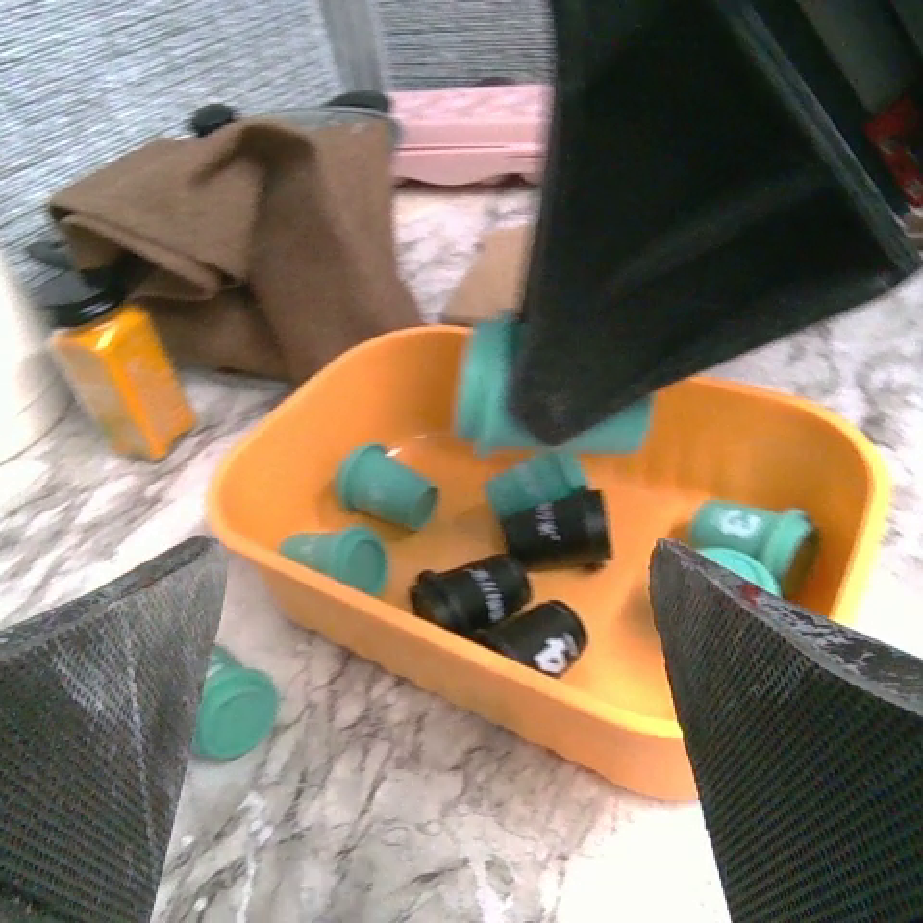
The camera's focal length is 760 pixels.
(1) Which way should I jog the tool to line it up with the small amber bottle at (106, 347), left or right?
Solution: left
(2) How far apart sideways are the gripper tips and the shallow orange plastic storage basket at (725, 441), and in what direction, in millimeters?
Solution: 128 mm right
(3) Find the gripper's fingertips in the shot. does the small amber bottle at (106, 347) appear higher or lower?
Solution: higher
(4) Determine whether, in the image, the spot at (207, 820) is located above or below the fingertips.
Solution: below
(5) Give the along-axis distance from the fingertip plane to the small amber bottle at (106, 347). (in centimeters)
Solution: 21.7 cm
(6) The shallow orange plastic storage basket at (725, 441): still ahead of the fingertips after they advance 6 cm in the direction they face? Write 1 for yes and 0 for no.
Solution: 1
